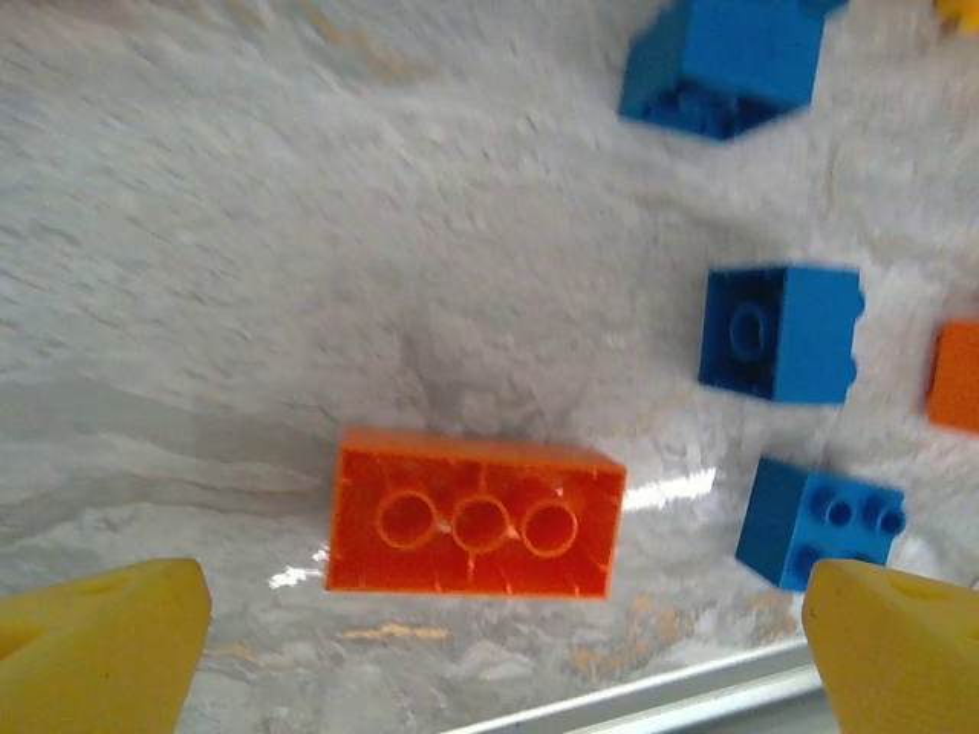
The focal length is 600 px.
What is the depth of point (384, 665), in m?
0.152
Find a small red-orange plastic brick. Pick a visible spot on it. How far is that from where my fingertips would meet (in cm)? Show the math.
Where the fingertips would meet: at (505, 593), depth ≈ 9.3 cm
Small red-orange plastic brick: at (474, 513), depth ≈ 13.7 cm
Ahead = object depth - fingertip depth = 13.7 - 9.3 = 4.4 cm
Right of the fingertips ≈ -0.6 cm
Down from the fingertips ≈ -0.2 cm
Distance = sqrt(ahead^2 + right^2 + down^2) = sqrt(4.4^2 + (-0.6)^2 + (-0.2)^2) = 4.4 cm
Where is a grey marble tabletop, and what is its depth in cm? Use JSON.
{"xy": [230, 230], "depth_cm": 13.4}
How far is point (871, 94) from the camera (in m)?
0.164
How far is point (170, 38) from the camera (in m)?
0.127
